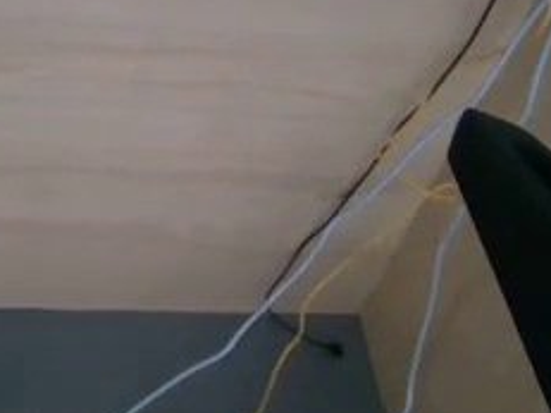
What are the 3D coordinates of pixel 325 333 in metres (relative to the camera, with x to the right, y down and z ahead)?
(0.065, 0.195, 1.259)

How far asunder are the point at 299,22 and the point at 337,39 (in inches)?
1.99

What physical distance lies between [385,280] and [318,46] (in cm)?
45.8

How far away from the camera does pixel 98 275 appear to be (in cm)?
112.3

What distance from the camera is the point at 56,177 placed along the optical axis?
3.102 ft

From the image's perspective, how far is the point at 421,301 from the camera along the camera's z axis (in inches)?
44.28

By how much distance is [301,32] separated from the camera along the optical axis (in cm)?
84.6

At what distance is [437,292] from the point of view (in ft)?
3.562

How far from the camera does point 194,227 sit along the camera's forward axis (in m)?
1.074

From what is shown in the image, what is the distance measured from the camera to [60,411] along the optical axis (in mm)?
1063

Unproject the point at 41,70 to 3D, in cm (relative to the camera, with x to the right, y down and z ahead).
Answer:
(-25.0, -14.3, 81.0)

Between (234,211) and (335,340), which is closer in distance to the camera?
(234,211)

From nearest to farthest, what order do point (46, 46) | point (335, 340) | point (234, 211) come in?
point (46, 46) → point (234, 211) → point (335, 340)

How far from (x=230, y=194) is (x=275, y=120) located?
13.8cm

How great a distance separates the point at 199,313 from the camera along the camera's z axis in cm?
120.6

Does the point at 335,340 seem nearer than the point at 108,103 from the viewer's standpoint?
No

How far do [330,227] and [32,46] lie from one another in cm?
49.9

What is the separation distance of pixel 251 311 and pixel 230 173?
1.041 ft

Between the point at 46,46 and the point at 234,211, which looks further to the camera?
the point at 234,211

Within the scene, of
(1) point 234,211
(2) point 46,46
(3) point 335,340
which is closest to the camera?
(2) point 46,46

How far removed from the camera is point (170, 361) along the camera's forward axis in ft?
3.769

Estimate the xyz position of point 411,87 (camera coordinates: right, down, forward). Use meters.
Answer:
(0.145, -0.133, 0.942)

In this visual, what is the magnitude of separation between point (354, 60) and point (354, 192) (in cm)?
22.6
